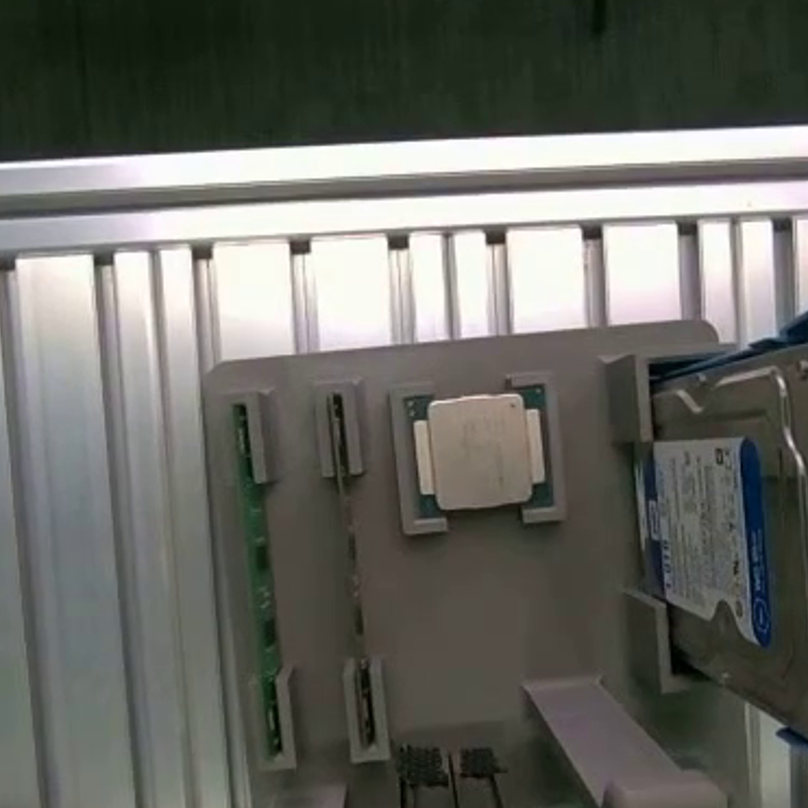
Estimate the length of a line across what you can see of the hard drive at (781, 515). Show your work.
Actual size ~ 10.2 cm
Opposite edges: (781, 345), (781, 721)
Size in pixels = 721 - 345 = 376 px
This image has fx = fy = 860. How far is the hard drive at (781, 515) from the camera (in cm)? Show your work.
Depth = focal length * actual size / size in pixels = 860 * 10.2 / 376 = 23.3 cm
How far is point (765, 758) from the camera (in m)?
0.367
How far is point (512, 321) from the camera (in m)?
0.353
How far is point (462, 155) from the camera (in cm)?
34.9
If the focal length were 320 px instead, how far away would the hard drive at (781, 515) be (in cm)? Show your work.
Depth = focal length * actual size / size in pixels = 320 * 10.2 / 376 = 8.7 cm
